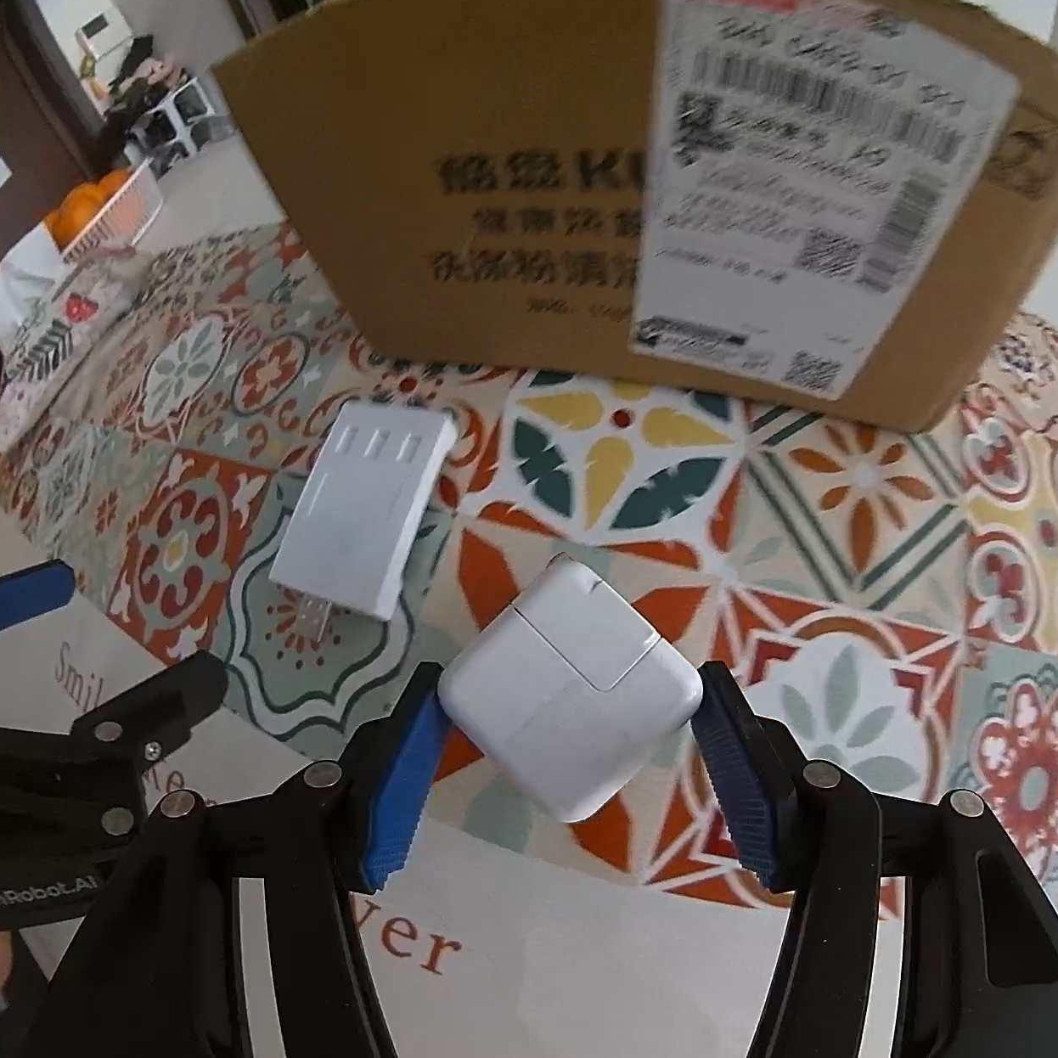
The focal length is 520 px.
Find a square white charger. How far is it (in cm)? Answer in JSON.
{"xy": [571, 685], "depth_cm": 10.2}
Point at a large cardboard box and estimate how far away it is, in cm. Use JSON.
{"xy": [647, 176], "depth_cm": 10.5}
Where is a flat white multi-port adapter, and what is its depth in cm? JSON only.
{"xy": [367, 514], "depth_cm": 17.1}
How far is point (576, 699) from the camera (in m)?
0.102
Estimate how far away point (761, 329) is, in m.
0.145
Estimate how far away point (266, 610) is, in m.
0.182
